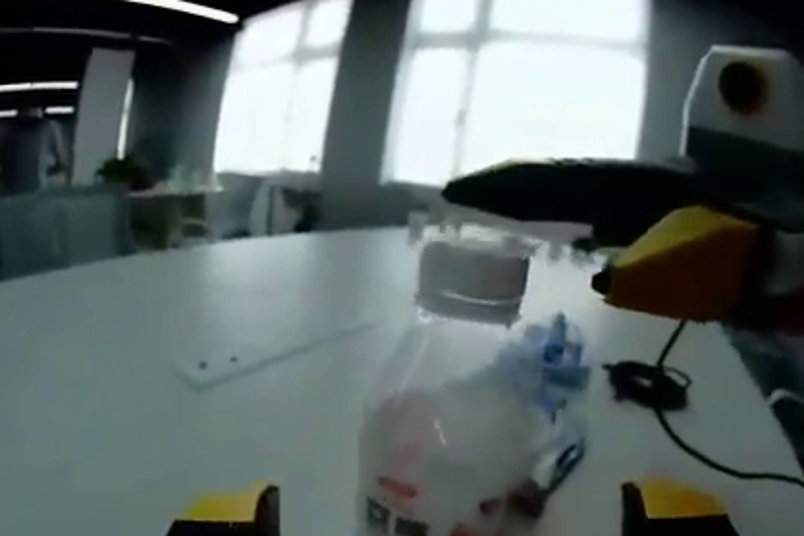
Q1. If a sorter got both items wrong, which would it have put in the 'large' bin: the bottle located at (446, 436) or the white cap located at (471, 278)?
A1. The white cap

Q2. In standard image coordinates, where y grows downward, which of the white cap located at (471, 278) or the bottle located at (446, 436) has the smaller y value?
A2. The white cap

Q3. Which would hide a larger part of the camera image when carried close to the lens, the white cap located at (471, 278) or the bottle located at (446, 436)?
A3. The bottle

